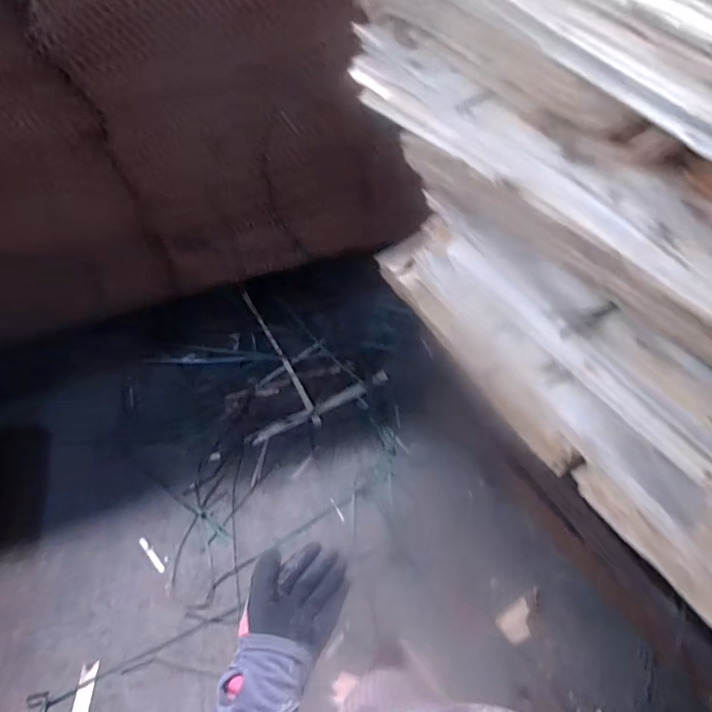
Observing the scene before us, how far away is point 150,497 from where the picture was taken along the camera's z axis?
144.1 cm

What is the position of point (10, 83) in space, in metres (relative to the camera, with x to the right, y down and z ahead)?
(-0.827, -0.651, 1.209)

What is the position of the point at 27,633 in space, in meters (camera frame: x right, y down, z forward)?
(-0.851, 0.719, 1.271)

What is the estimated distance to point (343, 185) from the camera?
5.161ft

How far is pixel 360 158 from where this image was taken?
4.886ft

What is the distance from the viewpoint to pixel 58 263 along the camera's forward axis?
1.63m

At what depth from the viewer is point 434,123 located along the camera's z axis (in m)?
0.81

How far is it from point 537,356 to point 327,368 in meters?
0.87

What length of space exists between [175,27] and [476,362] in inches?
39.44

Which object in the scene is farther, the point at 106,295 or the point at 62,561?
the point at 106,295

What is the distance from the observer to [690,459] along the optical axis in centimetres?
68.6

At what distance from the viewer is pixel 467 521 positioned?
4.365 feet

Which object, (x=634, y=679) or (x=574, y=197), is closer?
(x=574, y=197)

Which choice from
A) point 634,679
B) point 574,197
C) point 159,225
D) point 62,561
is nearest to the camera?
point 574,197

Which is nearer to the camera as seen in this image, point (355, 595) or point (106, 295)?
point (355, 595)

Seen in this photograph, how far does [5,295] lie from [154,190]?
60.5 cm

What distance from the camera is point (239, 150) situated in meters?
1.40

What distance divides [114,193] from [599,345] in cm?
141.5

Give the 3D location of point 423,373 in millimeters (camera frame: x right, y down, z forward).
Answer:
(218, 57, 1561)

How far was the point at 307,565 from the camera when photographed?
51.5 cm

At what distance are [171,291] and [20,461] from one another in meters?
0.71

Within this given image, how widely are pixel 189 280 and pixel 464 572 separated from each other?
129.7 cm

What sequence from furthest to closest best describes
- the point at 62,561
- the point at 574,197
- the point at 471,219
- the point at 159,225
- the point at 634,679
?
1. the point at 159,225
2. the point at 62,561
3. the point at 634,679
4. the point at 471,219
5. the point at 574,197
